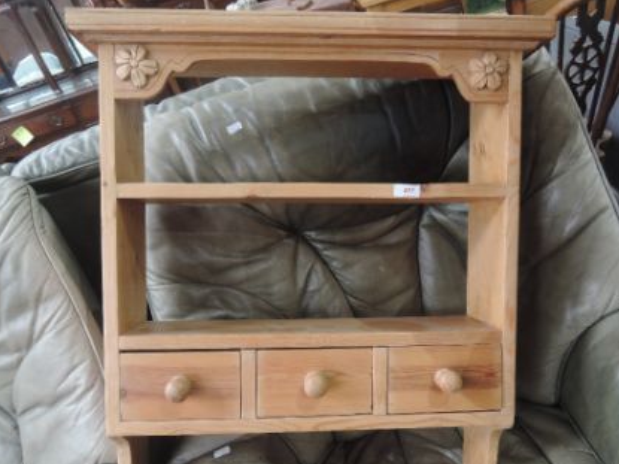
The z-distance from the camera to the pine wall shelf unit is 86.1 cm.
The carved flower rosette @ (134, 64) is at a depth of 83.0 cm.
In camera coordinates, the lower shelf board @ (313, 422) has a depth of 86.6 cm.
From the lens, the shelf top board @ (308, 27) is about 81.2 cm away.
